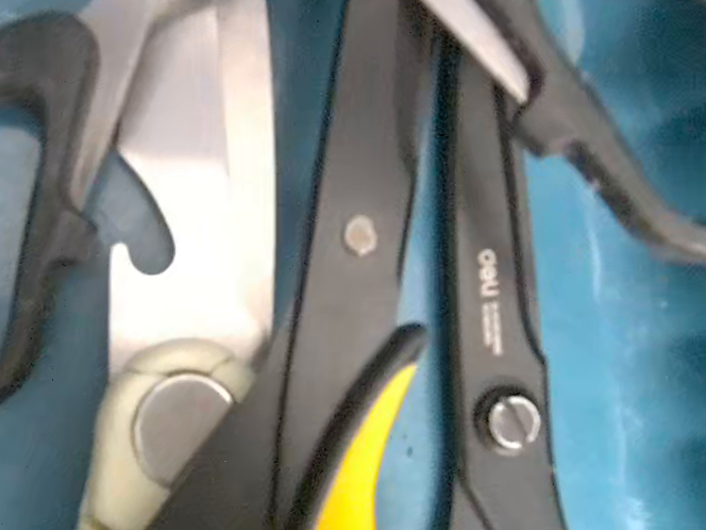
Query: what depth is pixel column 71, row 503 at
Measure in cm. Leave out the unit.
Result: 9.7
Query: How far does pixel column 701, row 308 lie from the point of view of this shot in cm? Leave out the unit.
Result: 11.7
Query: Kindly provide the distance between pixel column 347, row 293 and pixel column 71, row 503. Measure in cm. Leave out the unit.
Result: 5.0
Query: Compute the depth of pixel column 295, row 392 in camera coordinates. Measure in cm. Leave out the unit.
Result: 8.5
